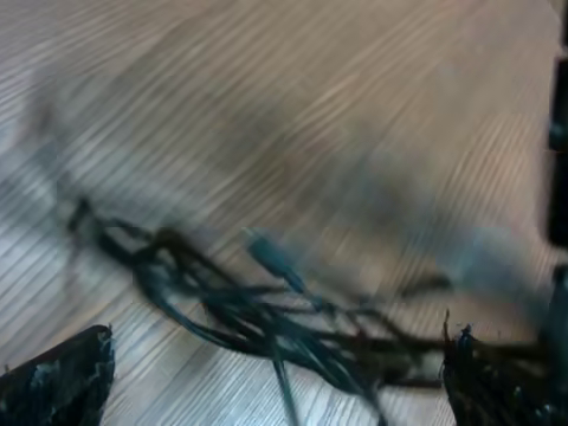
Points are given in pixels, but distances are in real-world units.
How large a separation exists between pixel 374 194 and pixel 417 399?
189mm

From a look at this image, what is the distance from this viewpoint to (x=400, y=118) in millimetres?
414

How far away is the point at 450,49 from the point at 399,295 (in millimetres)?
329

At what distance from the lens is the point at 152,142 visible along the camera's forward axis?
28.7 centimetres

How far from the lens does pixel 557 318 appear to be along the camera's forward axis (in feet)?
1.432

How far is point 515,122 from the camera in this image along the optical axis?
0.513 m

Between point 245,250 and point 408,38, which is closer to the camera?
point 245,250

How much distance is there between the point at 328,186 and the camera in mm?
350

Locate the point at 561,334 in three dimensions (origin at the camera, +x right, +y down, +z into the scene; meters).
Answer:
(0.305, 0.133, 0.416)

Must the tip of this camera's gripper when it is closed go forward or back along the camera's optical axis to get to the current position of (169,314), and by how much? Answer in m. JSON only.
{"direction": "forward", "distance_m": 0.170}

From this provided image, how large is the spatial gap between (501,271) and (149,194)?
38.4 centimetres

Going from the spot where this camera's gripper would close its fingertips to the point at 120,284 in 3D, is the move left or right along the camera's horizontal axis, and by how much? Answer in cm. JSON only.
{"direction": "left", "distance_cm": 10.8}

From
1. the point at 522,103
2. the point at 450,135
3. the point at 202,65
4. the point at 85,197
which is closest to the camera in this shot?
the point at 85,197

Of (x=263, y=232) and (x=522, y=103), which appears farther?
(x=522, y=103)

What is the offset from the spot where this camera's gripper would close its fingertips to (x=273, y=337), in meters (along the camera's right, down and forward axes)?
(-0.007, 0.062, 0.199)

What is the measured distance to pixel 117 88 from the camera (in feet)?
0.935

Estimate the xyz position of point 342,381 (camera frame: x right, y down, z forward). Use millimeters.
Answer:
(48, 137, 312)

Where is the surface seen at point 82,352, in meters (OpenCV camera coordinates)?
(-0.042, 0.029, 0.080)

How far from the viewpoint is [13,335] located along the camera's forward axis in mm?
224

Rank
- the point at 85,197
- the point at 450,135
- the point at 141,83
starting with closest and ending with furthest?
the point at 85,197
the point at 141,83
the point at 450,135

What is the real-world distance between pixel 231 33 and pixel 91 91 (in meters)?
0.134

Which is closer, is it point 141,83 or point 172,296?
point 172,296

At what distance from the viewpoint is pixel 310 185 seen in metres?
0.342

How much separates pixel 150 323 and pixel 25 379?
0.668 feet

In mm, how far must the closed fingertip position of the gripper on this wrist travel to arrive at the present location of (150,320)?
190

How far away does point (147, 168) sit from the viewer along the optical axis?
28.1cm

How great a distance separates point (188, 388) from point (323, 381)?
0.107m
